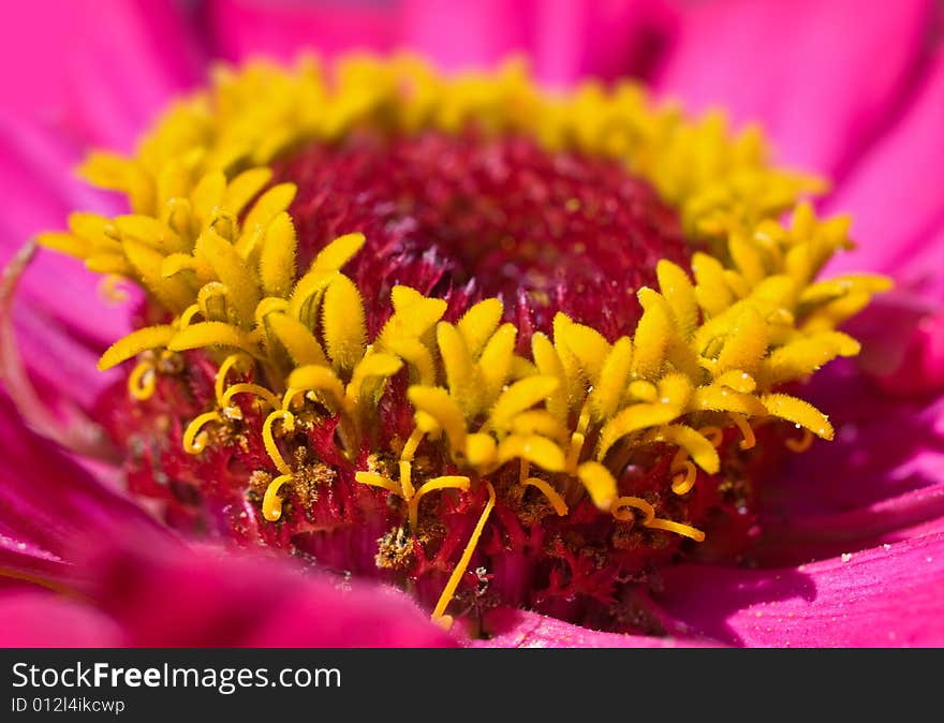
Based on this photo, what's the distance between the dark red flower center at (451, 260) and the yellow ring of florets at (477, 358)?
Answer: 0.9 cm
Could you tell me how long the yellow ring of florets at (477, 358) is in the real world?
Answer: 2.5 cm
What's the distance to the yellow ring of florets at (477, 358) from the camera position?
A: 5.6 cm B: 3.7 cm C: 2.5 cm D: 8.3 cm
Answer: A
How much jaw opening does the dark red flower center at (451, 260) require?
A: 1.9 cm B: 3.5 cm
Answer: A
